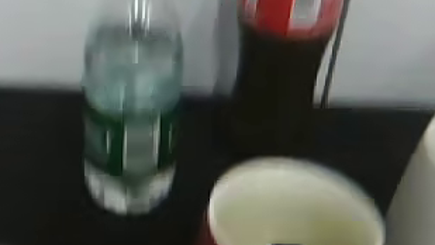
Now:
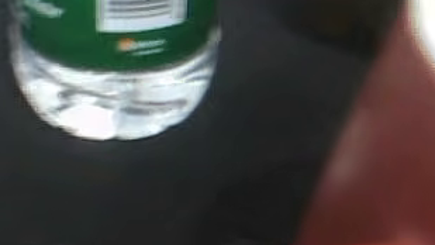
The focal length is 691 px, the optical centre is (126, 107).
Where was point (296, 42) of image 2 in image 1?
[217, 162]
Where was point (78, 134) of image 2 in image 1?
[111, 211]
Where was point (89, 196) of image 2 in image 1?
[115, 237]
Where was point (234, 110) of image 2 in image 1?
[181, 198]
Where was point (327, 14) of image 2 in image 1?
[233, 148]
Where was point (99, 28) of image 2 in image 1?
[122, 169]
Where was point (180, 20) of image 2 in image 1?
[155, 165]
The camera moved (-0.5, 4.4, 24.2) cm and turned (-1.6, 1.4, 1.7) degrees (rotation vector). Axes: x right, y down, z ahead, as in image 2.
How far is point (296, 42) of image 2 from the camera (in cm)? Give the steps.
In image 1: (217, 162)
Lens distortion: small
Without the rotation = (217, 162) rotated by (1.6, -1.4, -1.7) degrees = (201, 140)
Shift in y = 140 - 42 = 98 px
Pixels from centre = 140 - 107 = 33 px
Depth = (focal length × move down - pixels from centre × move ahead) / shift = (691 × 4.4 - 33 × 24.2) / 98 = (3040.4 - 798.6) / 98 = 2241.8 / 98 = 22.9 cm
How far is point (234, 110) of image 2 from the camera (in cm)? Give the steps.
In image 1: (181, 198)
Lens distortion: small
Without the rotation = (181, 198) rotated by (1.6, -1.4, -1.7) degrees = (166, 177)
Shift in x = 166 - 234 = -68 px
Pixels from centre = 166 - 126 = 40 px
Depth = (focal length × move right - pixels from centre × move ahead) / shift = (691 × (-0.5) - 40 × 24.2) / (-68) = (-345.5 - 968) / (-68) = -1313.5 / (-68) = 19.3 cm
